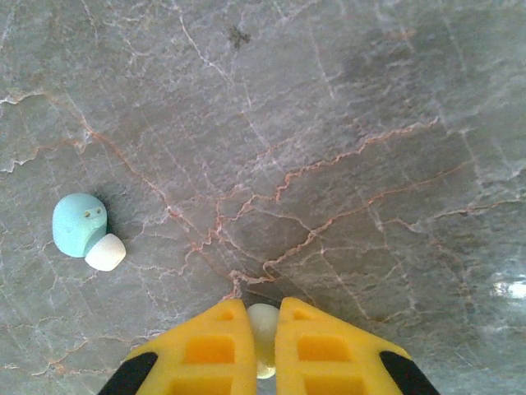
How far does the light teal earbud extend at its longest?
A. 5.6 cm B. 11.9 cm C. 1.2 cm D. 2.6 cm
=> D. 2.6 cm
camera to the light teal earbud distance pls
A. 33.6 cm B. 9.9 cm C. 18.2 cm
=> B. 9.9 cm
